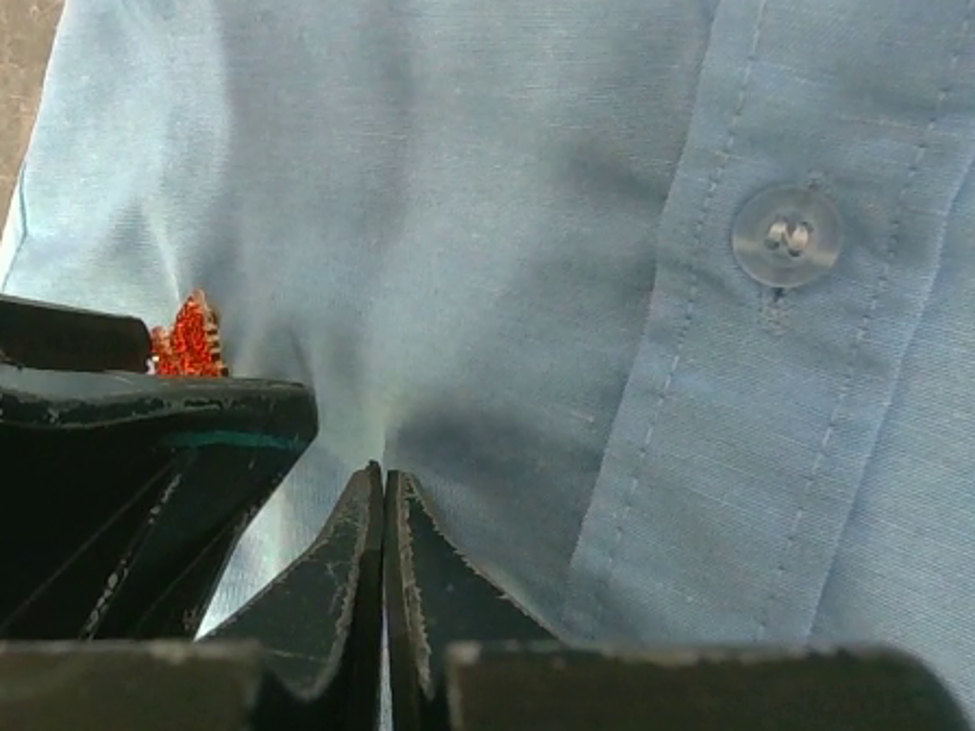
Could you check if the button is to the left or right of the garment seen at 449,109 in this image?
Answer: Right
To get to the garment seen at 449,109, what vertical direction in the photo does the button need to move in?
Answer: Up
